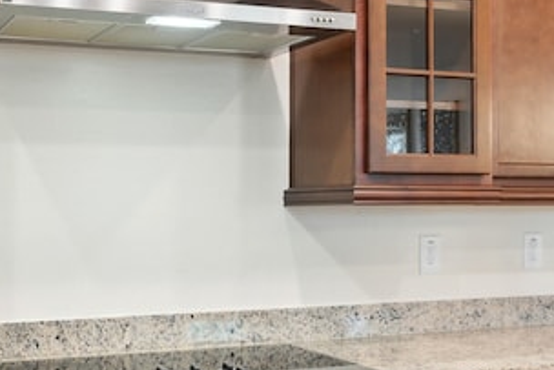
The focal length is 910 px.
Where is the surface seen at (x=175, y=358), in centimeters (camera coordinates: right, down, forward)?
(-27, 47, 244)

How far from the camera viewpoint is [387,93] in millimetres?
2534

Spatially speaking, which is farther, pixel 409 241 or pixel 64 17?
pixel 409 241

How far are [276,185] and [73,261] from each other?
66 centimetres

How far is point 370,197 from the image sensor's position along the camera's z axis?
2502mm

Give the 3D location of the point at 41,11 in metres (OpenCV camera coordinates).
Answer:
(-0.53, -0.39, 2.02)

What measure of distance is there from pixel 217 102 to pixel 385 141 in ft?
1.68

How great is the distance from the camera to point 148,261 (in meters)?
2.59

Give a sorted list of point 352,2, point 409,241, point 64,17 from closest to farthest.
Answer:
point 64,17 → point 352,2 → point 409,241

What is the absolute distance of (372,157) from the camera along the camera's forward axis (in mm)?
2496

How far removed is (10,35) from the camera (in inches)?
92.6

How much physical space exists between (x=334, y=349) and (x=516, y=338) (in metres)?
0.60

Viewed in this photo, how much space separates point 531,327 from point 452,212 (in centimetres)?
48

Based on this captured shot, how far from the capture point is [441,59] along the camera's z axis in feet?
8.56

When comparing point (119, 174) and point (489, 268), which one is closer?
point (119, 174)

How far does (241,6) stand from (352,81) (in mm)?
470

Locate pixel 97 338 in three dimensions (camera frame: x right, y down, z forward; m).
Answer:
(-0.50, 0.43, 2.50)

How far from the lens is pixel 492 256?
3.12 metres

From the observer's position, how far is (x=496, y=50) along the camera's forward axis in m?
2.75

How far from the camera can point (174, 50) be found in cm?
260

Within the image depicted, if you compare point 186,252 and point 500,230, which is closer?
point 186,252

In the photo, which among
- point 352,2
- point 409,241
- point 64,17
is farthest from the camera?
point 409,241

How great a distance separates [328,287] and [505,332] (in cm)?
61
